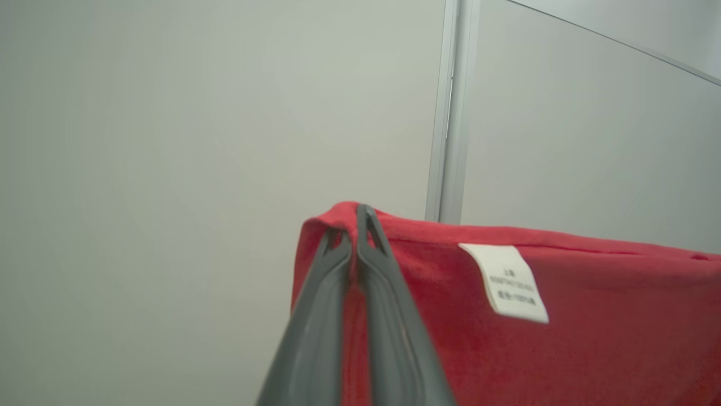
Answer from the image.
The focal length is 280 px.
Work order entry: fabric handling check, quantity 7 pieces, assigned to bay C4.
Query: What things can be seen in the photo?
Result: A red cloth with a white label, grey gripper fingers, and pale wall panels with a metal strip between them.
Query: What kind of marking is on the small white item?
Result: dark printed text
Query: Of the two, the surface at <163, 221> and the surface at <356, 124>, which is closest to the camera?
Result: The surface at <163, 221>
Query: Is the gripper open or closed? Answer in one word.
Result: Closed
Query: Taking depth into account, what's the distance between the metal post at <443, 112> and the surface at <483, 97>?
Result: About 9.7 cm
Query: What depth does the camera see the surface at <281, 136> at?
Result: About 45.1 cm
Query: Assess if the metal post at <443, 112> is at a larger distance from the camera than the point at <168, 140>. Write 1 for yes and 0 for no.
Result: 1
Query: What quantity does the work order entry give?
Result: 7 pieces
